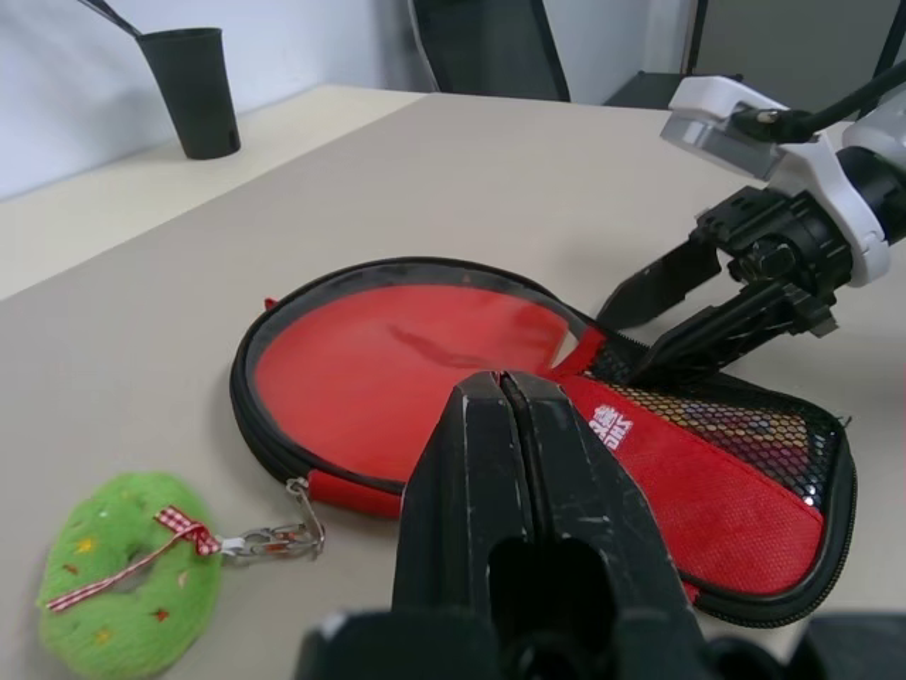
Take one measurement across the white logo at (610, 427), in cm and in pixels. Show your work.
True size ≈ 1.4 cm
Edge pixels: (593, 415), (623, 437)
Apparent size = √((623 - 593)² + (437 - 415)²) = 37 px
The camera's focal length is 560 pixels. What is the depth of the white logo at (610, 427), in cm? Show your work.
Depth = focal length × true size / apparent size = 560 × 1.4 / 37 = 21.2 cm
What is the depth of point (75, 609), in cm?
17.8
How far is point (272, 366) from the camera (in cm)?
28.5
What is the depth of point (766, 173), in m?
0.226
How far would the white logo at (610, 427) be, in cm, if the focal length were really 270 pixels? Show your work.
Depth = focal length × true size / apparent size = 270 × 1.4 / 37 = 10.2 cm
